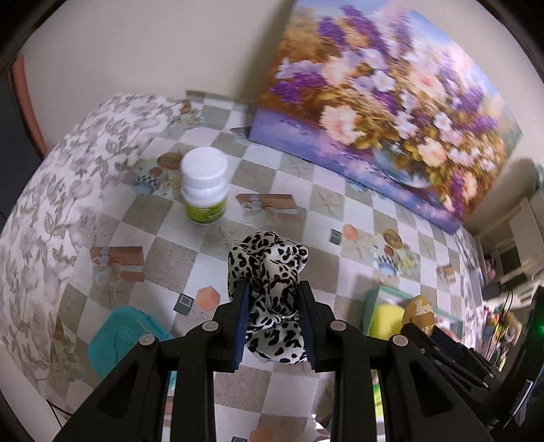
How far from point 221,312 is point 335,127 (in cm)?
35.9

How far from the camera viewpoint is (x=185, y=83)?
37.8 cm

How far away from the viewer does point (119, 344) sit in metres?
0.12

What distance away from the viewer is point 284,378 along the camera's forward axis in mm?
217

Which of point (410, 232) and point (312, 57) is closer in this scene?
point (312, 57)

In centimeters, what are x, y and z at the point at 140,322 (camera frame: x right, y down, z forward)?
(-11.0, 7.5, 14.0)

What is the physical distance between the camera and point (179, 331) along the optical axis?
0.705 feet

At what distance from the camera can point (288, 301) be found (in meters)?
0.11

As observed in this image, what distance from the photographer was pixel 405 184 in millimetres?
371

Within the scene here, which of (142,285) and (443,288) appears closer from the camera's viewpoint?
(142,285)

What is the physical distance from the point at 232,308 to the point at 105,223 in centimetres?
28.4

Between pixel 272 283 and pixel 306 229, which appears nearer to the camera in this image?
pixel 272 283

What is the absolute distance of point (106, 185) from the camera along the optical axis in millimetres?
268

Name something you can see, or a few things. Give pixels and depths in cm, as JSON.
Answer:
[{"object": "leopard-print scrunchie", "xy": [268, 272], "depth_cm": 11.4}, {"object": "teal pouch", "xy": [119, 336], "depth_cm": 12.4}, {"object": "box", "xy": [370, 299], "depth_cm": 27.1}, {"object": "gold puff", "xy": [420, 312], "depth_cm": 16.2}, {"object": "green label", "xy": [206, 213], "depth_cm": 24.5}]

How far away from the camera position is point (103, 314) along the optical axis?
0.628 ft

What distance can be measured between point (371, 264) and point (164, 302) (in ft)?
1.04

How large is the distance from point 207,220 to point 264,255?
0.519 ft

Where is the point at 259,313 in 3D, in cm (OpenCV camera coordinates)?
(-0.7, 4.5, 11.2)
